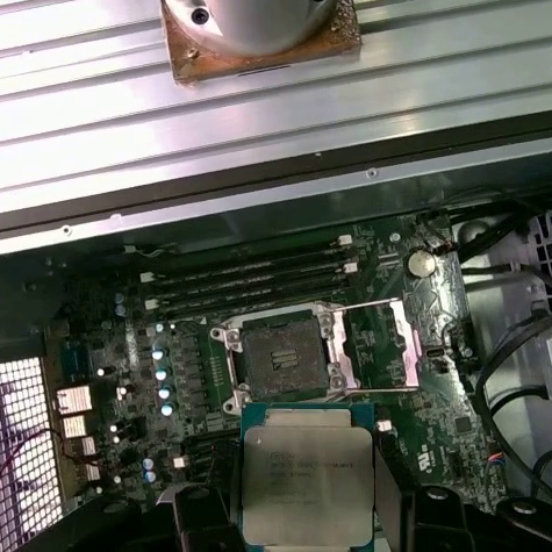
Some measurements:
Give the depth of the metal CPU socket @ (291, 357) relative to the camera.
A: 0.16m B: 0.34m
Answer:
B
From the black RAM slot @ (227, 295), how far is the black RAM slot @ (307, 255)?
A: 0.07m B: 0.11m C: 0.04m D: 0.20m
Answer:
A
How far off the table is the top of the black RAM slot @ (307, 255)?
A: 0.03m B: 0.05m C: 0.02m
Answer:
C
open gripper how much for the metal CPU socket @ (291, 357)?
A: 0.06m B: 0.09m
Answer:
A
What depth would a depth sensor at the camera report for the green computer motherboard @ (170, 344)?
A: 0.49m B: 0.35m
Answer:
B
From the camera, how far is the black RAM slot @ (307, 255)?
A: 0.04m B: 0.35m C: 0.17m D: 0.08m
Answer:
B
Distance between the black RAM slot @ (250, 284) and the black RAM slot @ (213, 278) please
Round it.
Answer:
0.03m
